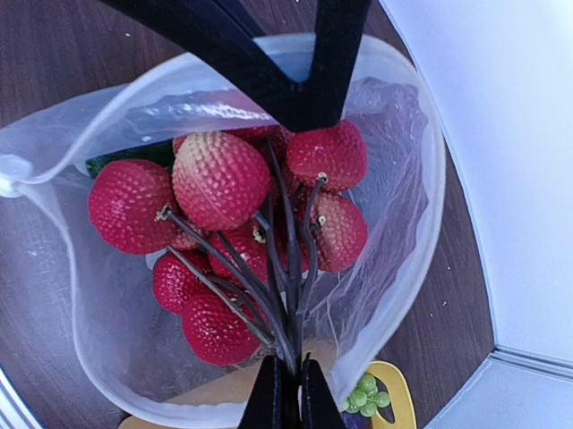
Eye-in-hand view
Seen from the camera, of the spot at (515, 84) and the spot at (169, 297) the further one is the spot at (515, 84).
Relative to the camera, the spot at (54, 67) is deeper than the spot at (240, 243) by 0.116 m.
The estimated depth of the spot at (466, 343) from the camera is 0.468 m.
